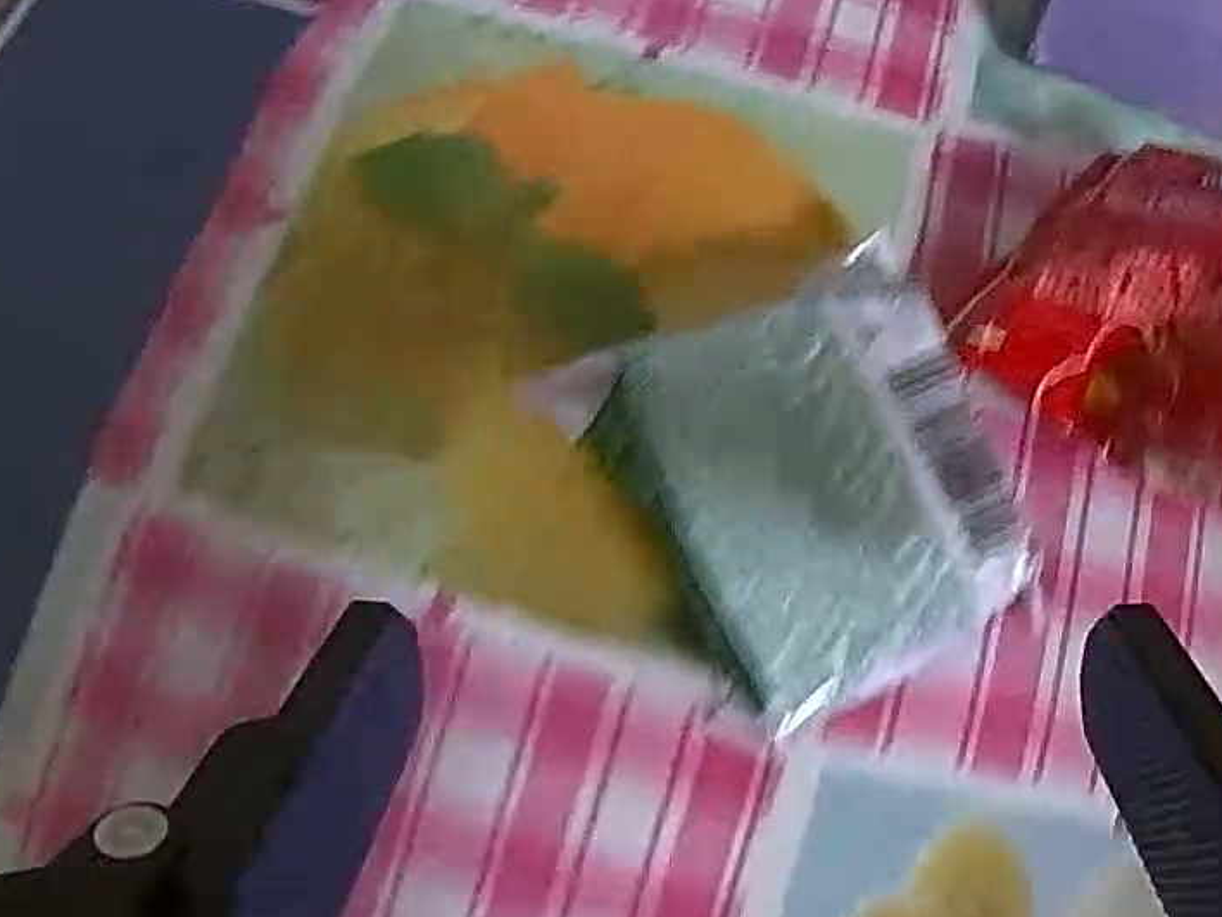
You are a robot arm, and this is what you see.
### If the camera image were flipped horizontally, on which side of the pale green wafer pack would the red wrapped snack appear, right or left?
Left

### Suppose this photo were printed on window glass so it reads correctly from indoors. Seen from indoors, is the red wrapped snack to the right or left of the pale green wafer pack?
Right

